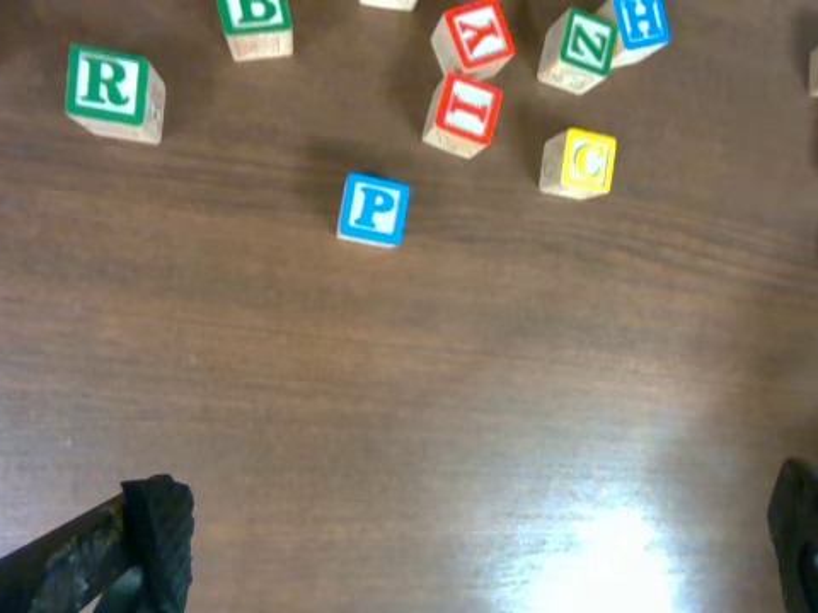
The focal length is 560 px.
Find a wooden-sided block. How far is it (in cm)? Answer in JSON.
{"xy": [472, 40], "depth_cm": 27.7}
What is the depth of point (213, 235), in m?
0.277
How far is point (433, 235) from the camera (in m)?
0.308
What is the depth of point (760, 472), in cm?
37.8
